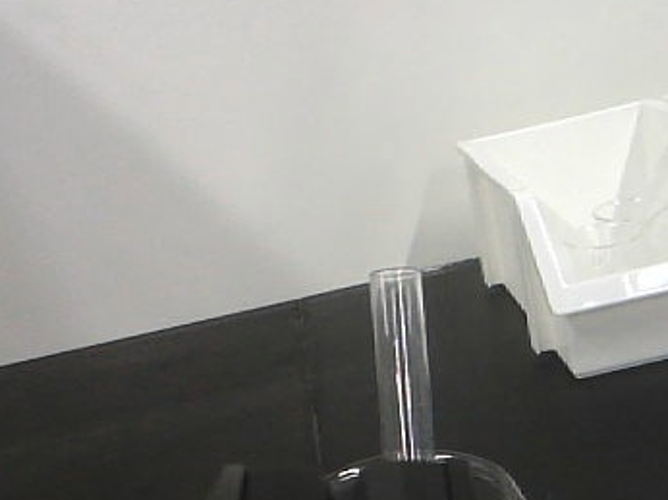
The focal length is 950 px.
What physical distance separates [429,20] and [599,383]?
344 millimetres

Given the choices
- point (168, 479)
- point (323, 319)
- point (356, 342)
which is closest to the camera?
point (168, 479)

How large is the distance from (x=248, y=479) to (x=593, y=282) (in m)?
0.455

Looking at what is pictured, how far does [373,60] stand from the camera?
0.774 metres

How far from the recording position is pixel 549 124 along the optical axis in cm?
74.1

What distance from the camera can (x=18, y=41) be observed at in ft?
2.469

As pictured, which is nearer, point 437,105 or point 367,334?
point 367,334

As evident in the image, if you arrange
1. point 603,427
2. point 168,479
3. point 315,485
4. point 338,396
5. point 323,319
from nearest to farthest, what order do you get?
1. point 315,485
2. point 603,427
3. point 168,479
4. point 338,396
5. point 323,319

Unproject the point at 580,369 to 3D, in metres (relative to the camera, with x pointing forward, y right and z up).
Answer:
(0.567, 0.147, -0.072)

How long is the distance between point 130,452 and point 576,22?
482 millimetres

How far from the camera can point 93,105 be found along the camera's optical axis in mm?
769

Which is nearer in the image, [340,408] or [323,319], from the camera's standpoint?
[340,408]

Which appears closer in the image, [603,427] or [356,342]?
[603,427]

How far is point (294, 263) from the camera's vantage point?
817mm

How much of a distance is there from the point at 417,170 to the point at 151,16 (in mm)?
246

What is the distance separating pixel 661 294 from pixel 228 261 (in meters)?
0.391

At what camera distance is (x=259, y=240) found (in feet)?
2.654

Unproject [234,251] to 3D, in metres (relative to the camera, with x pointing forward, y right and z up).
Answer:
(0.810, -0.085, -0.002)

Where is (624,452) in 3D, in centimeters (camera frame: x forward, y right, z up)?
(48.6, 14.9, -10.5)

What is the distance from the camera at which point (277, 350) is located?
28.41 inches

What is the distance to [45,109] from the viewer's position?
2.518 feet

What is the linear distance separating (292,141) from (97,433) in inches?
11.23

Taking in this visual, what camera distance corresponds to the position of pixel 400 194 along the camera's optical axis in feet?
2.645
